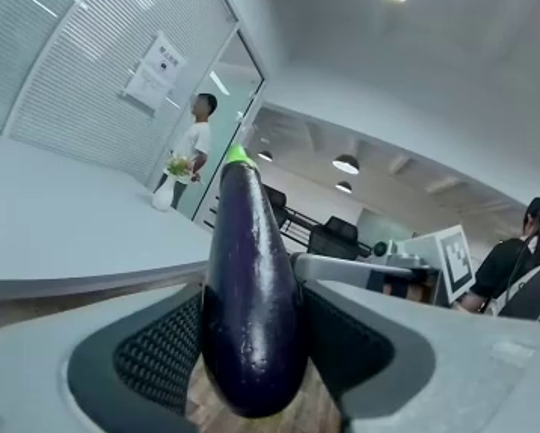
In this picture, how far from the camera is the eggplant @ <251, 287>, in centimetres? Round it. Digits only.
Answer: 10
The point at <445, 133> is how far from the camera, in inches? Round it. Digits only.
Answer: 83
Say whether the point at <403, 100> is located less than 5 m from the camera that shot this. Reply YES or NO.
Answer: YES
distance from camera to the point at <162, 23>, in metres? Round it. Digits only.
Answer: 1.09
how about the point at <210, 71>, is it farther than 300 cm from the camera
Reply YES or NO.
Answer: NO
